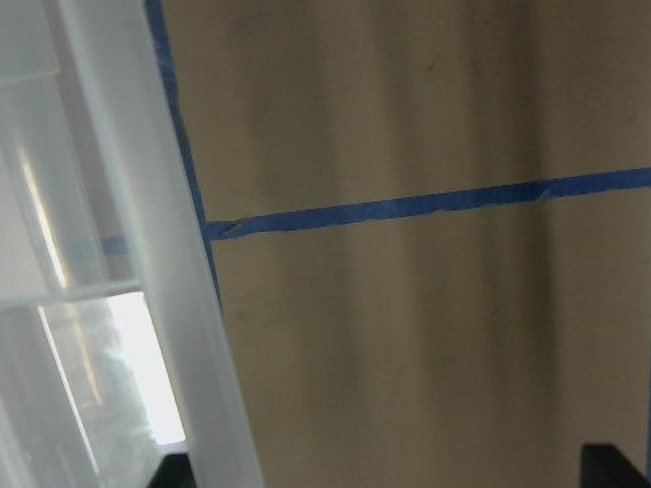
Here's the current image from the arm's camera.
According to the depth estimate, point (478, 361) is 34 cm from the camera.
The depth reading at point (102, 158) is 30 cm.
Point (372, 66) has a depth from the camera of 29 cm.
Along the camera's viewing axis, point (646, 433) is 36 cm out.
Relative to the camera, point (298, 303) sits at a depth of 33 cm.
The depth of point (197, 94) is 30 cm.
